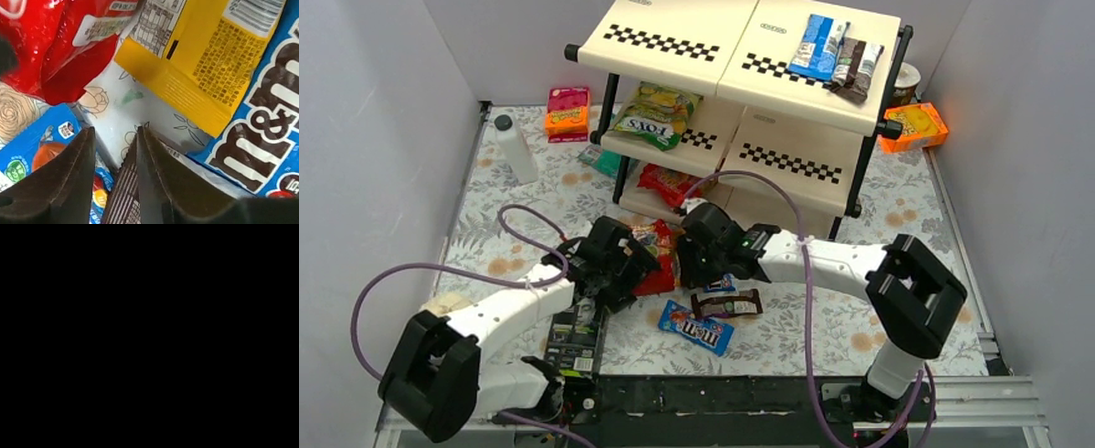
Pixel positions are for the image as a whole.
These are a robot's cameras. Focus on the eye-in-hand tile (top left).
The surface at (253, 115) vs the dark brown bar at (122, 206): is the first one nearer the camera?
Yes.

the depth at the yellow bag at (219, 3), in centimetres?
14.9 centimetres.

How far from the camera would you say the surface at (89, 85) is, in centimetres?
19.8 centimetres.

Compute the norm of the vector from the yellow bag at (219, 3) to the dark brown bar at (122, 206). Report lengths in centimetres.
11.7 centimetres.

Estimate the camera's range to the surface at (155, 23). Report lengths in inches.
6.4 inches.

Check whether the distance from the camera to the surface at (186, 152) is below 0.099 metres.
No.

